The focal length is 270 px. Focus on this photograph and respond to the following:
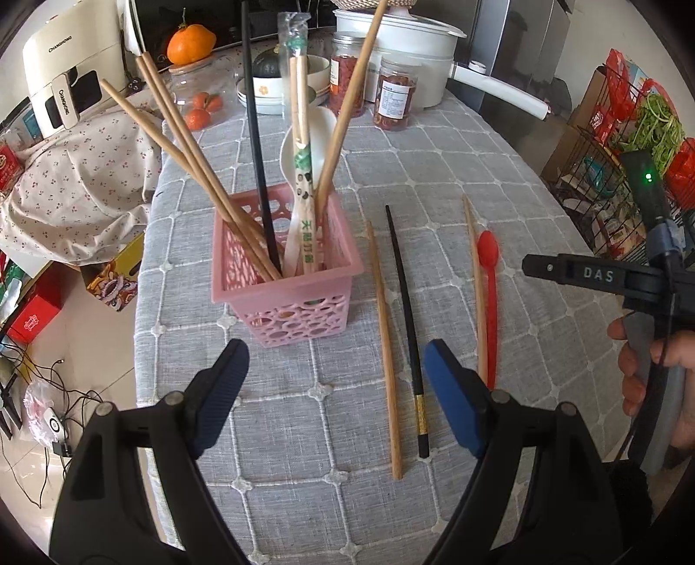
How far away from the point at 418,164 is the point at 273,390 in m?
0.32

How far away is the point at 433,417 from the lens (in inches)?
7.00

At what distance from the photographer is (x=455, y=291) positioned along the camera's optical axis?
0.771ft

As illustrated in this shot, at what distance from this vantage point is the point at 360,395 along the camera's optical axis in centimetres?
18.8

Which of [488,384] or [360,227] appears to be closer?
[488,384]

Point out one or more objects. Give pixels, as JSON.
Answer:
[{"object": "orange", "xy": [191, 44]}]

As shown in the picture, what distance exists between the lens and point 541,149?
100.1cm

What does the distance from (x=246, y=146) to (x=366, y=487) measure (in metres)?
0.42

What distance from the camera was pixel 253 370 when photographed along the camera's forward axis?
0.20 metres

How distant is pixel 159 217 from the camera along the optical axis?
0.890ft

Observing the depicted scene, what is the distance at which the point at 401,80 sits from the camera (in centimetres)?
29.4

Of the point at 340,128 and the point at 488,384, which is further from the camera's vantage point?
the point at 488,384

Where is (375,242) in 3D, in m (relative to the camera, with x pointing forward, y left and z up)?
(0.261, -0.039, 0.031)

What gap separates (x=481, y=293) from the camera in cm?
22.9

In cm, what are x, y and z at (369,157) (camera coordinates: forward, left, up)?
(33.0, -4.5, 15.3)

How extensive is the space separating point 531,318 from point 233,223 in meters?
0.28

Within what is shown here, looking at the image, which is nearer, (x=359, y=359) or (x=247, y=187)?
(x=359, y=359)

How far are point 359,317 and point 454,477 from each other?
0.16 m
